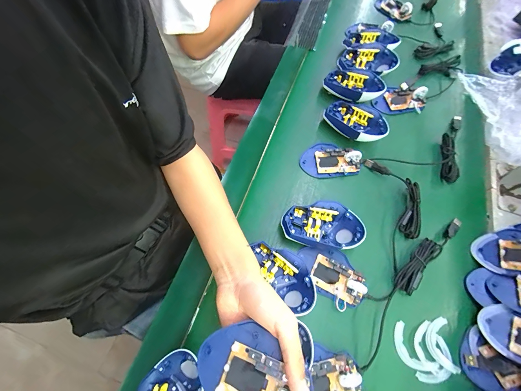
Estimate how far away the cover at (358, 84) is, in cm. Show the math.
Edge pixels: (322, 84), (386, 87)
Actual span: about 13.4 cm
Apparent span = sqrt((386 - 322)^2 + (87 - 84)^2) = 64 px
Focal length: about 240 px
Distance = focal length * actual span / apparent span = 240 * 13.4 / 64 = 50.2 cm
